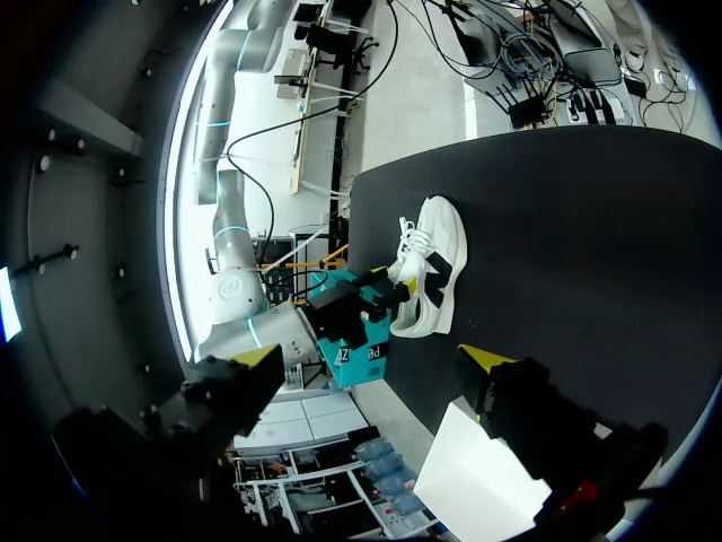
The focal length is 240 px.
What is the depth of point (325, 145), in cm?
334.3
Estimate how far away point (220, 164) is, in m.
2.652
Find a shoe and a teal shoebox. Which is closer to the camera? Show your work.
Shoe: pixel (426, 313), depth ≈ 43.7 cm
Teal shoebox: pixel (359, 366), depth ≈ 68.6 cm
Comparison: 43.7 < 68.6
Closer: shoe
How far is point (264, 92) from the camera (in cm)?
268.4
